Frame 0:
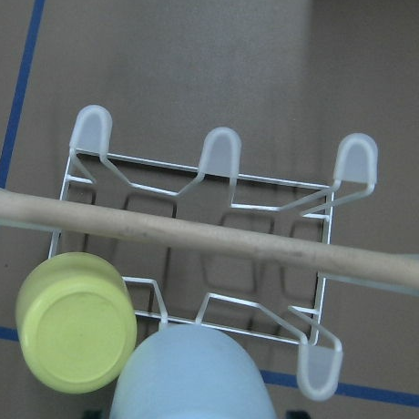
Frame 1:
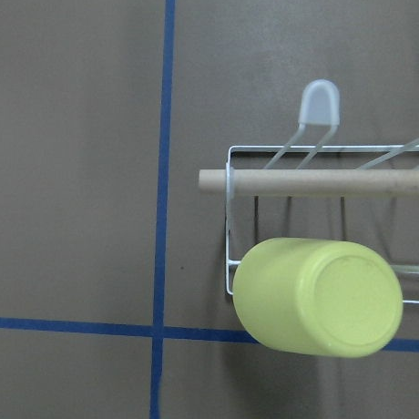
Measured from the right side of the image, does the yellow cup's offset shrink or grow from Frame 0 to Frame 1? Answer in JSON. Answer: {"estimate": "shrink"}
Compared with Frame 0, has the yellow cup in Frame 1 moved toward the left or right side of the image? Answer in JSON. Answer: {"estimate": "right"}
